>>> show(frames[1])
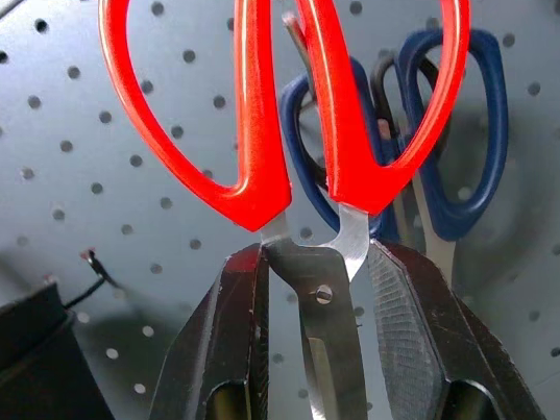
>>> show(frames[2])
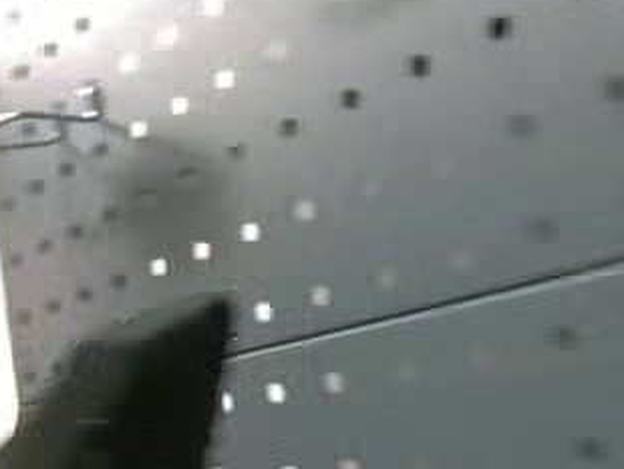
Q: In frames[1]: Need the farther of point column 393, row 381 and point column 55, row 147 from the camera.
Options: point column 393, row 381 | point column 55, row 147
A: point column 55, row 147
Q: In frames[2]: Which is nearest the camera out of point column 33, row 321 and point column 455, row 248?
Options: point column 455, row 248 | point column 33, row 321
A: point column 455, row 248
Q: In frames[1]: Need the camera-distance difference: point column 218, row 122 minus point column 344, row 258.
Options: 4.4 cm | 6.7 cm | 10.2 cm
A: 10.2 cm
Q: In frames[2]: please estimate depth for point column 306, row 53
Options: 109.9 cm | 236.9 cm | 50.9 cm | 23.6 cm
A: 23.6 cm
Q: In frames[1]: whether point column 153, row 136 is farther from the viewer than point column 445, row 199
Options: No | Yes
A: No
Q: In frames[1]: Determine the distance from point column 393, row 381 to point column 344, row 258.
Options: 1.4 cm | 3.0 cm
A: 3.0 cm
